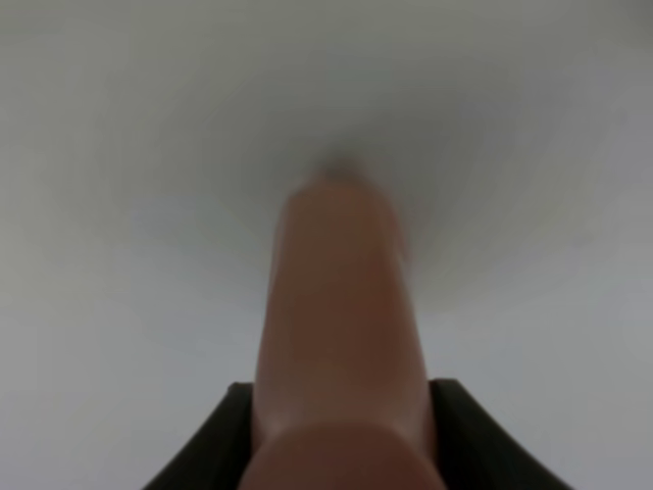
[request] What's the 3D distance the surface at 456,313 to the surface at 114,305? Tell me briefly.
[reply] Close to 9.5 centimetres.
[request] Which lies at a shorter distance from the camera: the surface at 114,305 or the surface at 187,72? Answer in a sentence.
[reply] It looks like the surface at 187,72 is nearer.
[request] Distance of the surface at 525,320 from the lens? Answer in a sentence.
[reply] Its depth is about 17.2 centimetres.
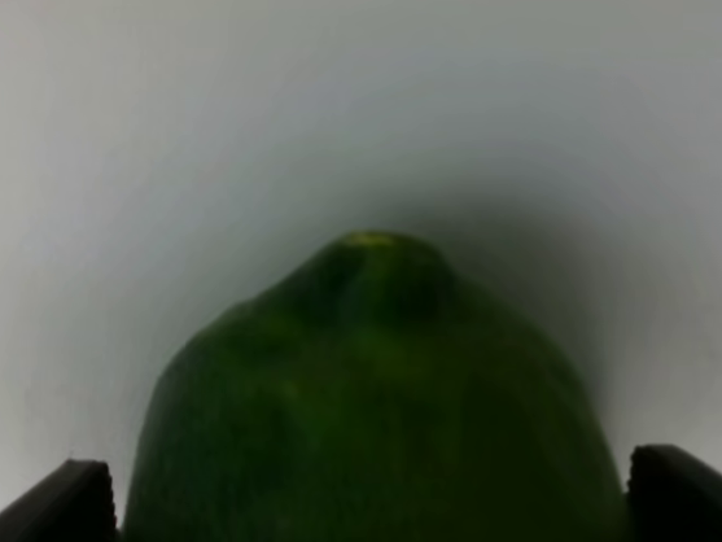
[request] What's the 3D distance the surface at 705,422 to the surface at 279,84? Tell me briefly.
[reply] Close to 9.6 centimetres.
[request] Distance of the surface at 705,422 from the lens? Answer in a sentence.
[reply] Its depth is about 14.4 centimetres.
